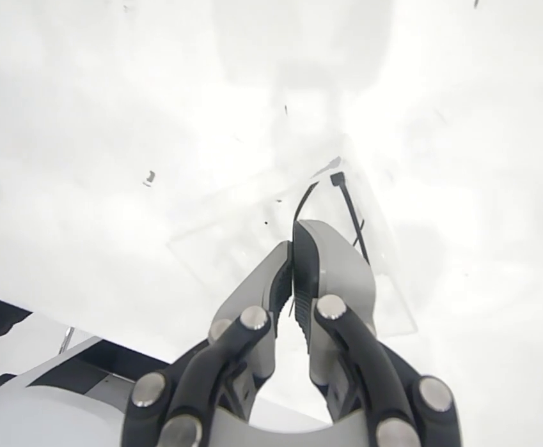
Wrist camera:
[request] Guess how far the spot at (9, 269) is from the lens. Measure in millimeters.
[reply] Approximately 258 millimeters
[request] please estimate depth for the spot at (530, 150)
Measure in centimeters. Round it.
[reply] Approximately 12 centimeters
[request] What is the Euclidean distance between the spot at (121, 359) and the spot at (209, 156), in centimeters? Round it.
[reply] Approximately 60 centimeters
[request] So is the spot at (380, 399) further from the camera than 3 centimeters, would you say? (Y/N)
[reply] Y
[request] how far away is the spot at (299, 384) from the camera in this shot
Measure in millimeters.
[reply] Approximately 253 millimeters
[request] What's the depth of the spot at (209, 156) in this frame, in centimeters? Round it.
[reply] Approximately 15 centimeters
